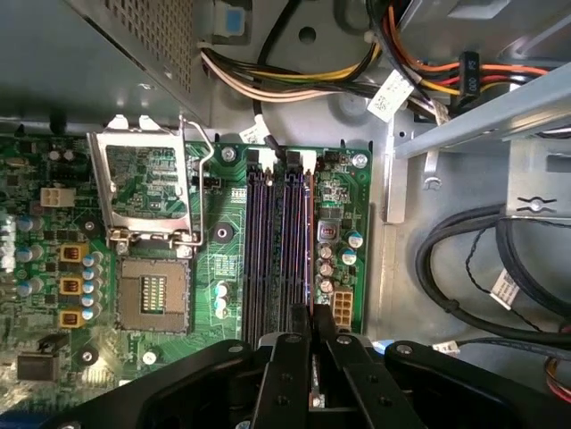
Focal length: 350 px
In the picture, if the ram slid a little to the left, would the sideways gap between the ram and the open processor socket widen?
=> no
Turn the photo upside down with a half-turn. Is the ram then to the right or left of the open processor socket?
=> left
